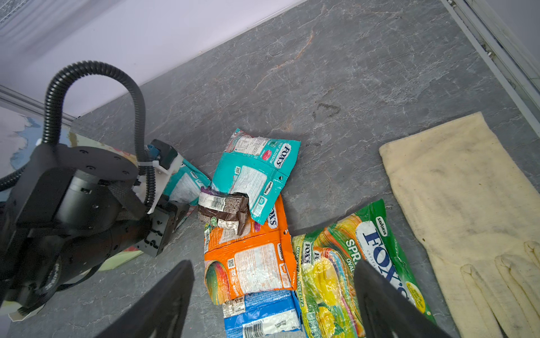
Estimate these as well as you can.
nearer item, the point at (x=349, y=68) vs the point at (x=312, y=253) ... point at (x=312, y=253)
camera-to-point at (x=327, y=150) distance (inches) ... 12.7
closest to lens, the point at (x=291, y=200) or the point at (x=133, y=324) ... point at (x=133, y=324)
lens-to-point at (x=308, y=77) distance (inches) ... 15.0
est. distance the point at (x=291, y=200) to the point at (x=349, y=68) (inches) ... 9.9
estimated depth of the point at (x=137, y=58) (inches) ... 22.2
